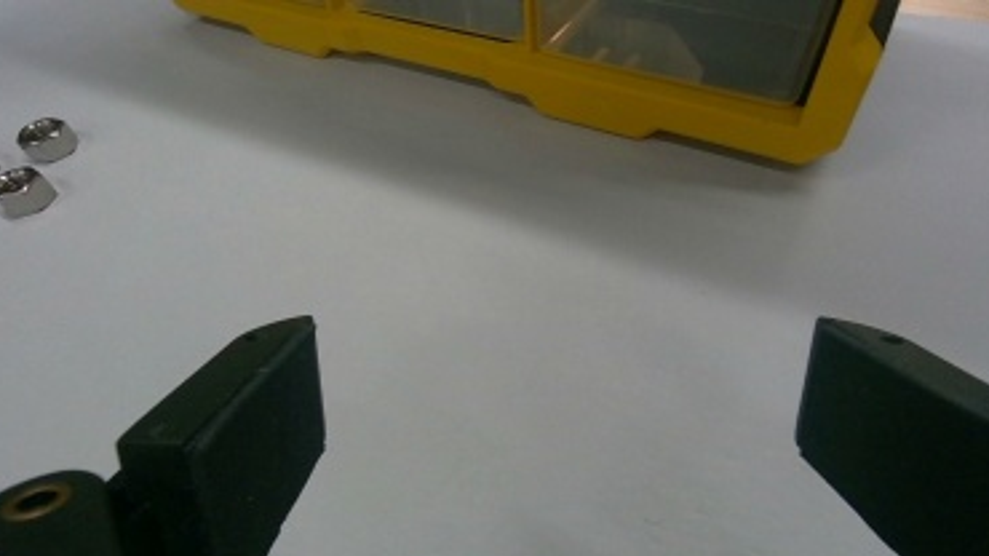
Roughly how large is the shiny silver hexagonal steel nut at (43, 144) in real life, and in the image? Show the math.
True size ≈ 2.3 cm
Edge pixels: (31, 157), (65, 123)
Size in the image = √((65 - 31)² + (157 - 123)²) = 48 px
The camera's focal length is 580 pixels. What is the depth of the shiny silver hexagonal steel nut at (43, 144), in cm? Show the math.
Distance = focal length · true size / size in the image = 580 · 2.3 / 48 = 27.8 cm
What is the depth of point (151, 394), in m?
0.197
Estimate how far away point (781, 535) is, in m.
0.155
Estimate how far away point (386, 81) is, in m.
0.309
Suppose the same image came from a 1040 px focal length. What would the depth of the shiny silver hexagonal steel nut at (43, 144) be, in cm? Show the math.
Distance = focal length · true size / size in the image = 1040 · 2.3 / 48 = 49.8 cm
